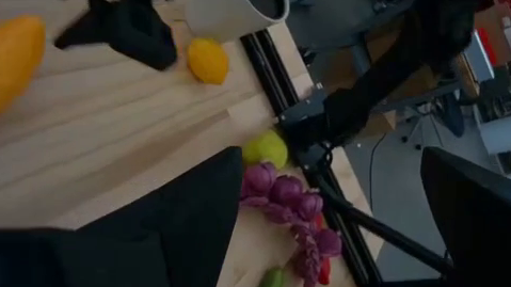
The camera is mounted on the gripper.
1. If the wrist camera were aimed at the smooth yellow-orange fruit at (1, 57), which way should it pan to aim at the small round yellow-green fruit at (265, 148), left or right?
Right
2. If you traced a finger across the picture starting from its right side, would it hit the small round yellow-green fruit at (265, 148) after the smooth yellow-orange fruit at (1, 57)?
No
3. If a grayscale depth render shows close things white and distant things black, which would be whiter, the smooth yellow-orange fruit at (1, 57) or the small round yellow-green fruit at (265, 148)?
The smooth yellow-orange fruit
